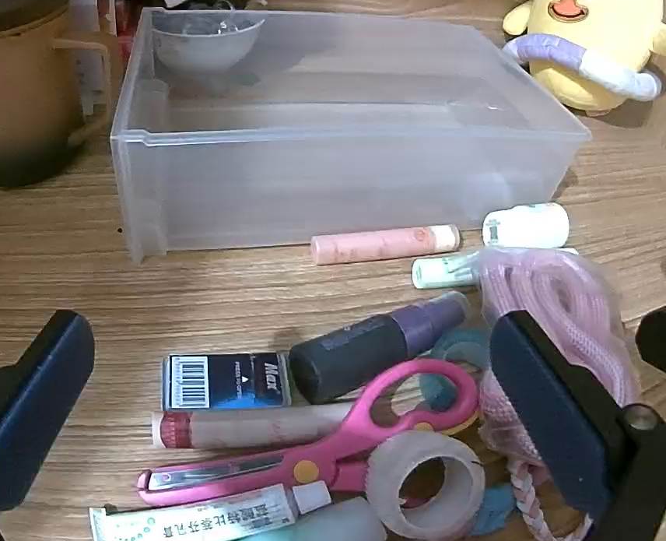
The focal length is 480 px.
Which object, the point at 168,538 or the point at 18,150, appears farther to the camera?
the point at 18,150

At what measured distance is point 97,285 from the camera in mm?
213

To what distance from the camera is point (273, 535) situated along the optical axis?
14.3 cm

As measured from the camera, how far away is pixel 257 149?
19.3cm

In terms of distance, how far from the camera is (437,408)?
19.8 cm

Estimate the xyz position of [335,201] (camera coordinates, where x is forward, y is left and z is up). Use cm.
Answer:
(23.4, -0.1, 3.4)

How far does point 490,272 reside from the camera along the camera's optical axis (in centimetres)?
21.4

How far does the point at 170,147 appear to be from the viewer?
17.9cm

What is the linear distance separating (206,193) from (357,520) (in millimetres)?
150

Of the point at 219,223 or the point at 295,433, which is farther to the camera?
the point at 219,223

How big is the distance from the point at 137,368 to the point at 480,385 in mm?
145

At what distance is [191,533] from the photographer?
0.138 m

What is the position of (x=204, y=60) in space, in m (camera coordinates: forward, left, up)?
(0.308, 0.092, 0.148)

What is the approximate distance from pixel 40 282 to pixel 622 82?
0.454 meters

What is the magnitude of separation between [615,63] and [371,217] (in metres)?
0.285

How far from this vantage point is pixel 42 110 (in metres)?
0.216

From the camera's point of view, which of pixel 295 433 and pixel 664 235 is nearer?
pixel 295 433
